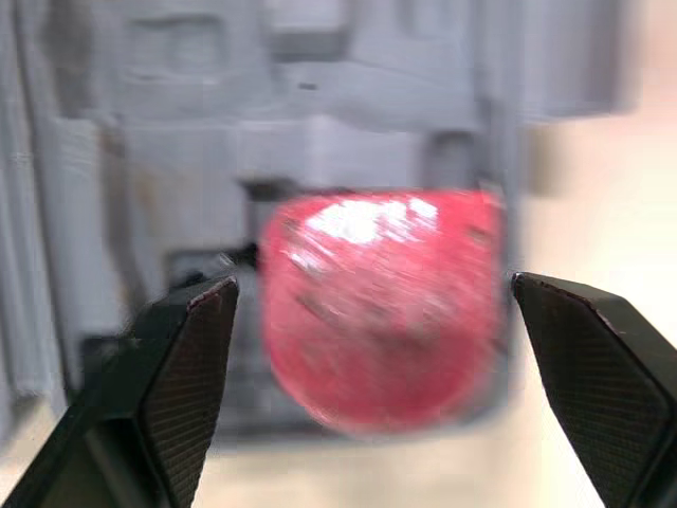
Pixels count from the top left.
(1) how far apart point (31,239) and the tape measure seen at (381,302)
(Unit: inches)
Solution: Approximately 3.3 inches.
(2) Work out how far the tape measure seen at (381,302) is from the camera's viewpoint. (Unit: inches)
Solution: The tape measure seen at (381,302) sits about 3.6 inches away.
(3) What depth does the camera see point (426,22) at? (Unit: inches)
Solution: 4.3 inches.
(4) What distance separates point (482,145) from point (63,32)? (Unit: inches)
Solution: Roughly 4.3 inches.
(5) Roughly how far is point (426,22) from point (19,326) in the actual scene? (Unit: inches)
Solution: Somewhere around 5.0 inches.
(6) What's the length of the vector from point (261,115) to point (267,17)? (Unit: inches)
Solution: About 1.0 inches.
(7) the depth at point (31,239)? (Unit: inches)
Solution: It's about 3.9 inches away.
